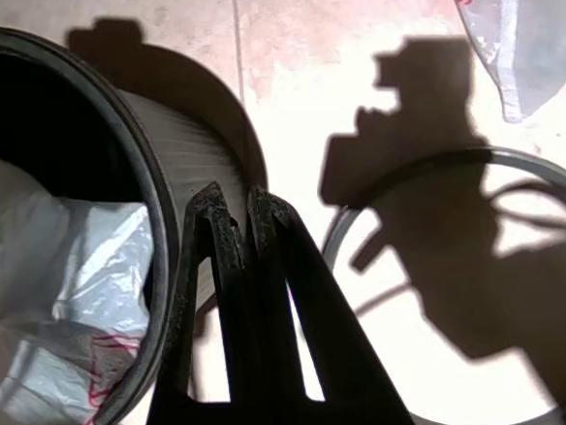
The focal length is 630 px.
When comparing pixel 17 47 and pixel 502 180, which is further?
pixel 502 180

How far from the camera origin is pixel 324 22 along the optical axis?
0.550 m

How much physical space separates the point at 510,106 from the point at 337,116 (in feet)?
0.441

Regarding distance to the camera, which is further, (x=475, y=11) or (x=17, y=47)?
(x=475, y=11)

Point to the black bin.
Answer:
(203, 151)

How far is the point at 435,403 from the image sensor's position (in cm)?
56.2

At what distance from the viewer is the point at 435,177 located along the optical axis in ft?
1.787

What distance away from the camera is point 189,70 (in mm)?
576

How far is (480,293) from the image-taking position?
54.6cm

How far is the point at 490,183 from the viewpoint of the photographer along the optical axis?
21.14 inches

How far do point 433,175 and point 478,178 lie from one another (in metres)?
0.035

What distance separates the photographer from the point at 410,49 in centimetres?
53.9

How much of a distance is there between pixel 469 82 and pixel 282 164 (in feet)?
0.545

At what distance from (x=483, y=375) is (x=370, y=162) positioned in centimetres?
20.3

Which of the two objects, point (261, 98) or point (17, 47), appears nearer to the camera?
point (17, 47)

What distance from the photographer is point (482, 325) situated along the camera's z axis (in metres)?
0.548

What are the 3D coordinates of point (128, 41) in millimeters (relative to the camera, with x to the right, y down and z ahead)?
(-147, -162, 584)

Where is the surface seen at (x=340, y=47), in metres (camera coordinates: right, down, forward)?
(0.047, -0.140, 0.549)
